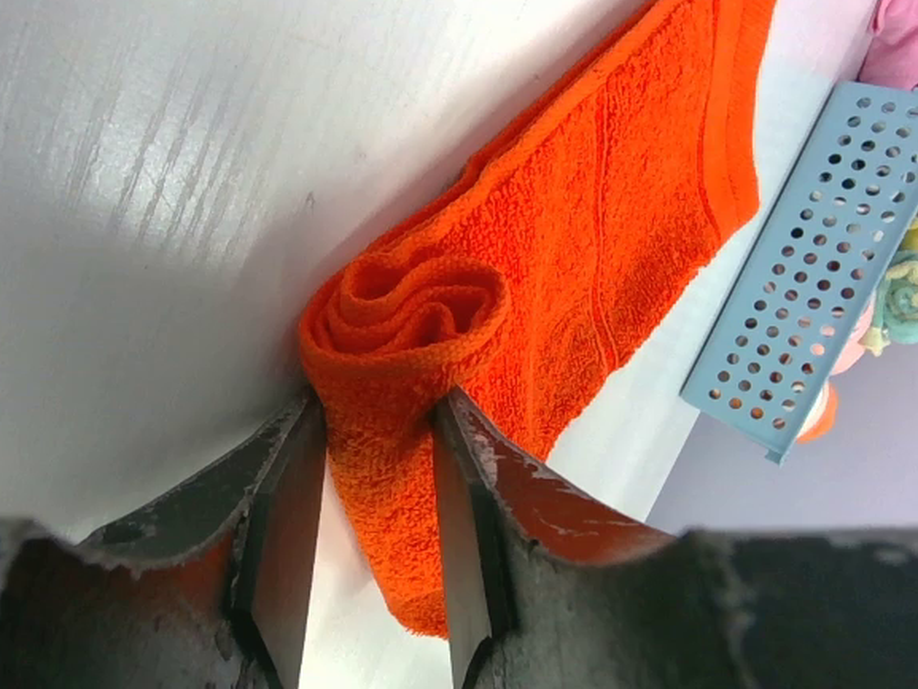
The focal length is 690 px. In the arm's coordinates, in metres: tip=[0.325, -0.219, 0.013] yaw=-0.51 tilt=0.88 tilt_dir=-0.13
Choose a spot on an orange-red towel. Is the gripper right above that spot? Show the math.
Orange-red towel: at (619, 196)
Spot straight below the gripper: (372, 395)
Gap right in the picture ~ 0.107 m
Gap up in the picture ~ 0.012 m
Picture right, in the arm's axes = (cos(yaw), sin(yaw)) = (cos(-0.51), sin(-0.51)) = (0.873, -0.488)
Picture up, in the arm's axes = (-sin(yaw), cos(yaw)) = (0.488, 0.873)
Move = gap right * picture right + gap up * picture up = 0.107 * (0.873, -0.488) + 0.012 * (0.488, 0.873) = (0.099, -0.042) m
New position = tip + move = (0.325, -0.219) + (0.099, -0.042) = (0.424, -0.261) m
Length of the move = sqrt(0.099**2 + (-0.042)**2) = 0.108 m
Lined up (within 0.02 m)? 0.108 >= 0.02, so no
